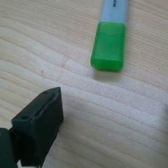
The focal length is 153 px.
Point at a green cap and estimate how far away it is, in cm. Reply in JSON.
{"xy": [109, 45], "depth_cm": 11.4}
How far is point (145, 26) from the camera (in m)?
0.147
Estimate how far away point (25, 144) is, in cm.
6.0
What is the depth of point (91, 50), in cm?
13.3
